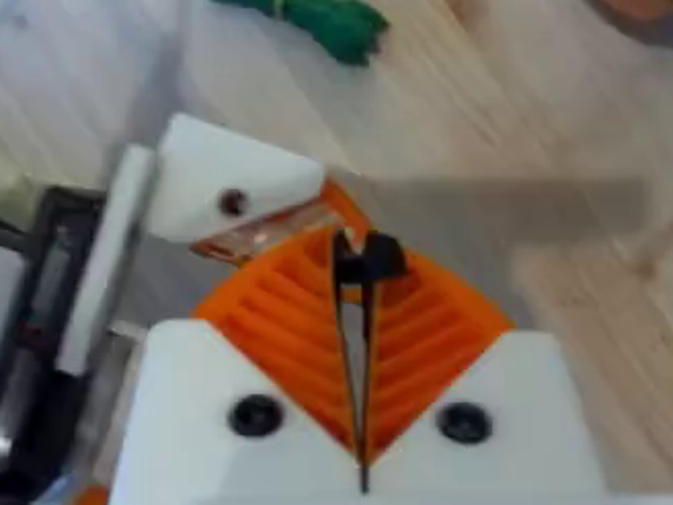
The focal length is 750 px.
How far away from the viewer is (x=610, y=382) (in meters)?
0.411

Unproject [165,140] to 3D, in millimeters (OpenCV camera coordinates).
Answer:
(-54, -36, 237)

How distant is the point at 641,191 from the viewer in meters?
0.401

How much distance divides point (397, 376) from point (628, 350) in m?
0.291

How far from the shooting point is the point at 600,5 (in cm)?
39.3

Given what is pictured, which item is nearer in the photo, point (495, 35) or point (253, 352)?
point (253, 352)

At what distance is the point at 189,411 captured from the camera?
5.61 inches

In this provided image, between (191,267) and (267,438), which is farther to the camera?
(191,267)

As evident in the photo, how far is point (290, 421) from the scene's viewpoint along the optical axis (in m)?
0.143

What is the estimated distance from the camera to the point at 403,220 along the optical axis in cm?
41.2

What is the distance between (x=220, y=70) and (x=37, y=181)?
12.2 centimetres

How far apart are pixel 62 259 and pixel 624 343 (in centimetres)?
30.3

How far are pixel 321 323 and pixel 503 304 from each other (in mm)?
262

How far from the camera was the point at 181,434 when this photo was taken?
138 mm

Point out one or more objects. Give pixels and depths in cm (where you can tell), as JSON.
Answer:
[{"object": "white holder", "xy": [193, 169], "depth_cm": 23.6}, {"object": "small black screw", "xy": [370, 255]}]

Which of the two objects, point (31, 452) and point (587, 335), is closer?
point (31, 452)

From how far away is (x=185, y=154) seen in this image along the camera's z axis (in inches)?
9.31

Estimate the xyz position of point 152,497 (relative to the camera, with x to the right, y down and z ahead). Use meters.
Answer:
(-0.030, 0.040, 0.124)
